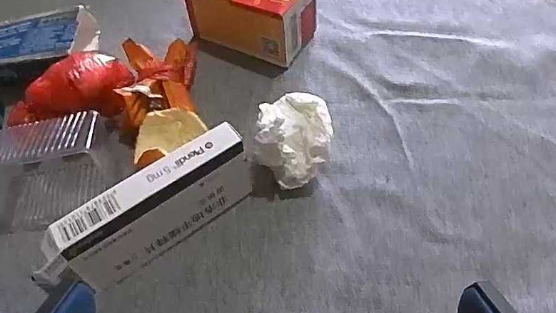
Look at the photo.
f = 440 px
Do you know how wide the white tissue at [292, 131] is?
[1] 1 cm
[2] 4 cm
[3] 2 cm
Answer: [2] 4 cm
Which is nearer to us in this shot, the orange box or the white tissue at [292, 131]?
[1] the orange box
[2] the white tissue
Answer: [2] the white tissue
